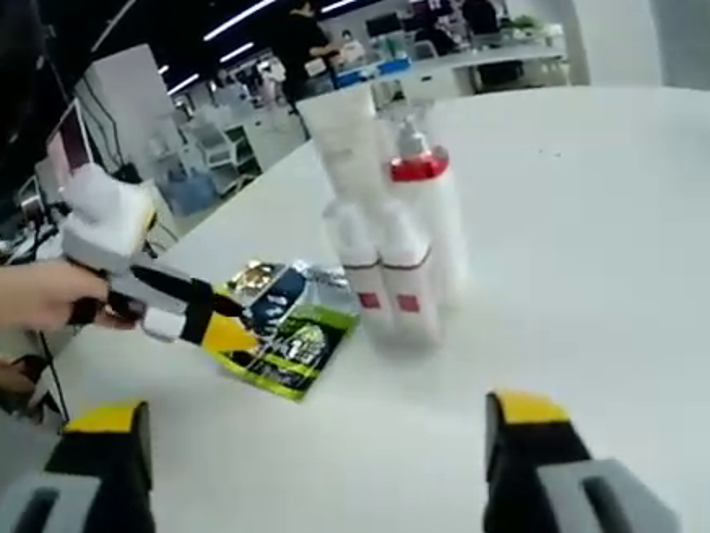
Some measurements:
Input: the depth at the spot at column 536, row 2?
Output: 334 cm.
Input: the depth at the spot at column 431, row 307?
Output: 23 cm.
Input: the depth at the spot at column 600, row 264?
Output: 25 cm.
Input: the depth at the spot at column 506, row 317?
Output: 25 cm.
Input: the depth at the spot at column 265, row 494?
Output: 18 cm.
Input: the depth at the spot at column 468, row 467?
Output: 17 cm.
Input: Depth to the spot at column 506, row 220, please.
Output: 35 cm.
